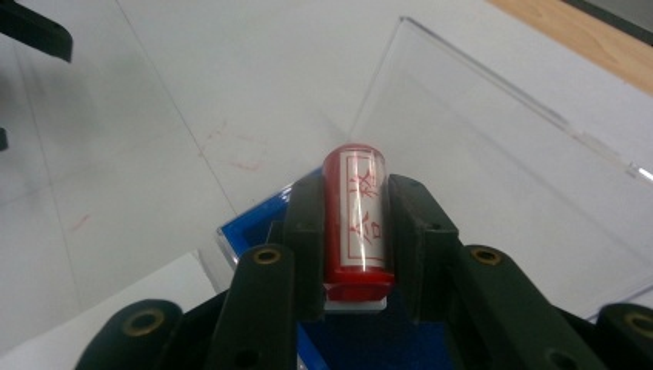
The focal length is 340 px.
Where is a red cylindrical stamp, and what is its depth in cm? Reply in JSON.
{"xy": [359, 276], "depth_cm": 8.4}
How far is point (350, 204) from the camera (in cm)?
9.3
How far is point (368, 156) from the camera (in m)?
0.105
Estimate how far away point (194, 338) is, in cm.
6.3
